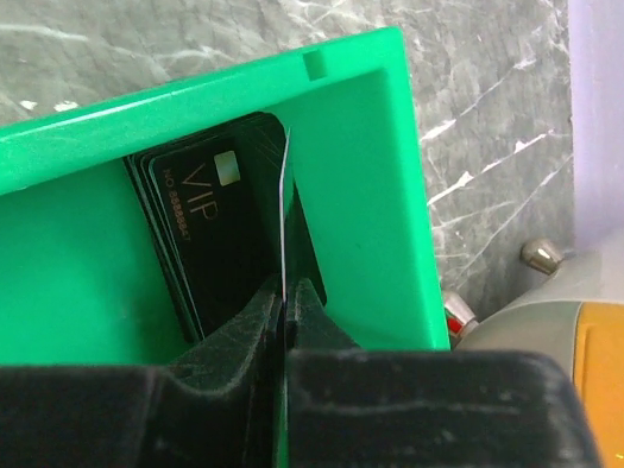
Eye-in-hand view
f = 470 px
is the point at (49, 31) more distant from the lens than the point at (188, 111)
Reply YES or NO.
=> YES
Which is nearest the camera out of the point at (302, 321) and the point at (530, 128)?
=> the point at (302, 321)
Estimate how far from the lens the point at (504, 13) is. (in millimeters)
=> approximately 308 mm
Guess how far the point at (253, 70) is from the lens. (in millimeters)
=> approximately 104 mm
